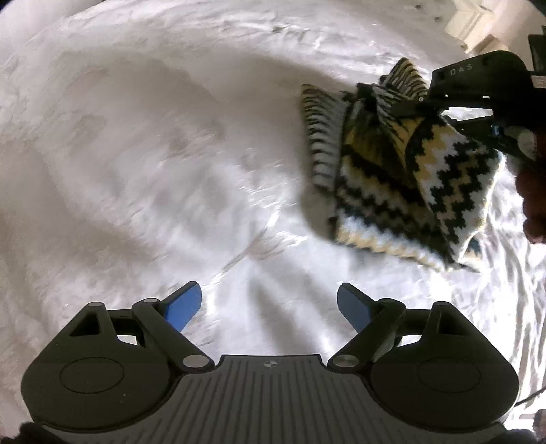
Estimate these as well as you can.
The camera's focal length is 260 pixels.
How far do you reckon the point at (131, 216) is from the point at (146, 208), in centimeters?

1.5 cm

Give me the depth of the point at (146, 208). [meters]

0.192 m

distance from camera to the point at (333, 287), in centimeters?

20.6 cm

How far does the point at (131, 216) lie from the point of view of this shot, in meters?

0.185 m

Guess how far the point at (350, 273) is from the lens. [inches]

8.5 in

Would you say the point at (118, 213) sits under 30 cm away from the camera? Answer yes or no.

Yes

